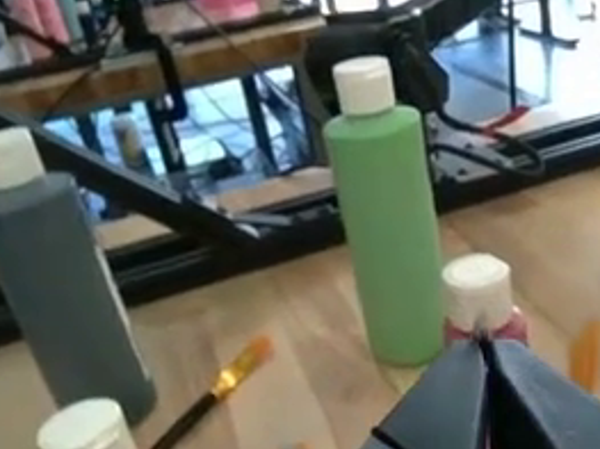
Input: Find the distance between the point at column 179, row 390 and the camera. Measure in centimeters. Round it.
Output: 43
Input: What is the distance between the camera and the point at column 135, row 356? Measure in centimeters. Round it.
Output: 42
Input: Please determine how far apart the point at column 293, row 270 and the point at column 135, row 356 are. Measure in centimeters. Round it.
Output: 15
